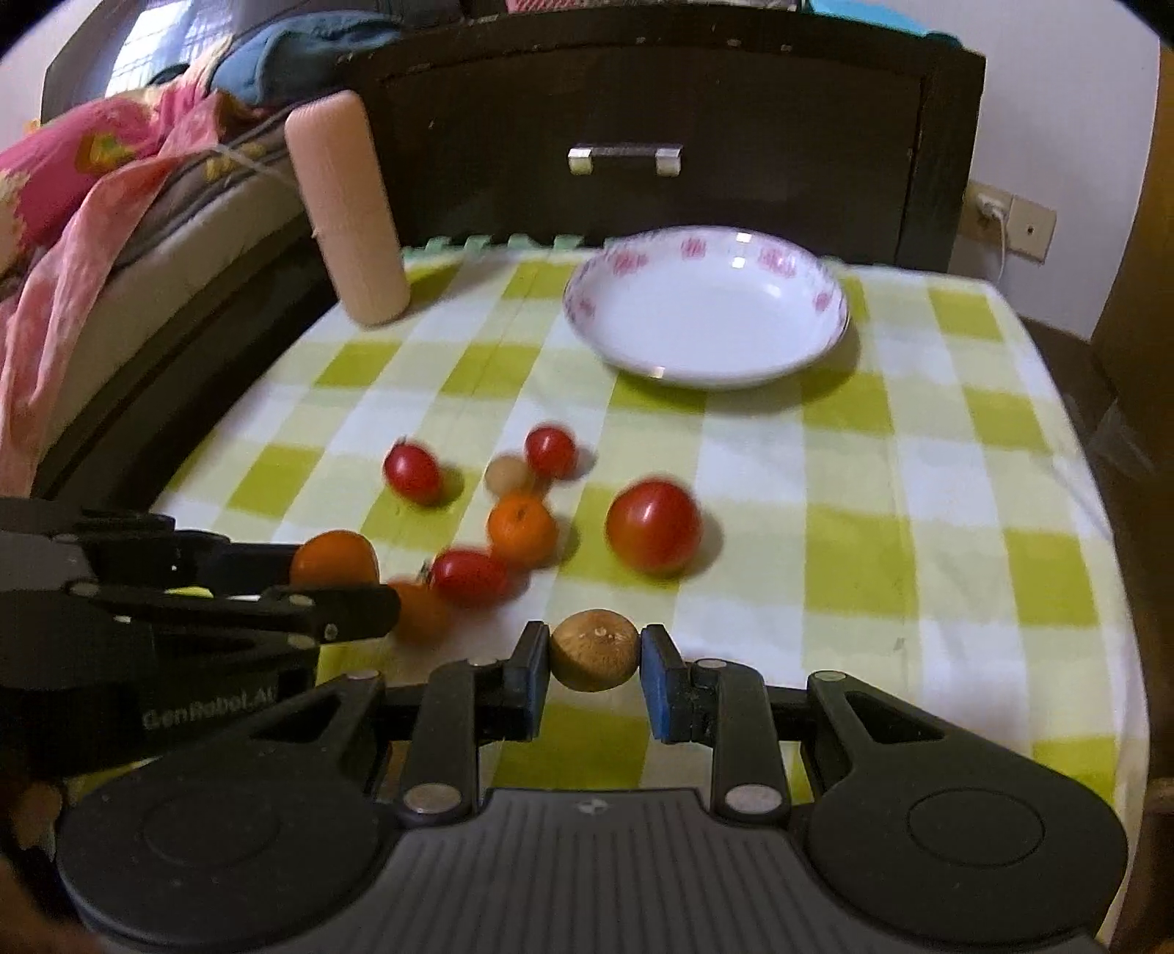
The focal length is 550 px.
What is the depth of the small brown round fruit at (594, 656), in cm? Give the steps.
True size ~ 2.2 cm
Edges: (594, 609), (594, 692)
Size in pixels = 692 - 609 = 83 px
Distance from the camera = focal length * true size / size in pixels = 550 * 2.2 / 83 = 14.6 cm
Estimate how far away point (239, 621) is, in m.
0.11
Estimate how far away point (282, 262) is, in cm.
40.8
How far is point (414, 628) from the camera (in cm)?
21.6
